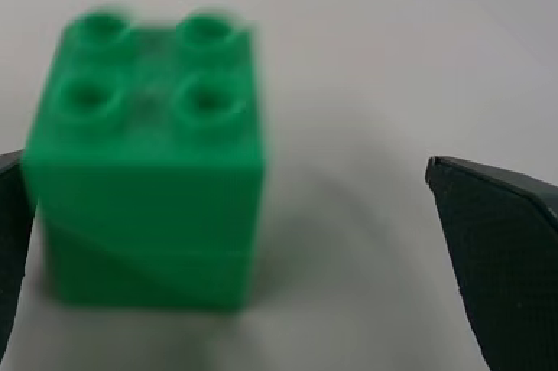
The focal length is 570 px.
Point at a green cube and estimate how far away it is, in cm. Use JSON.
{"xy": [143, 158], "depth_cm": 7.8}
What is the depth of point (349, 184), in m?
0.118
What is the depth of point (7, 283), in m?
0.082
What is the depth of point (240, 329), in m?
0.100
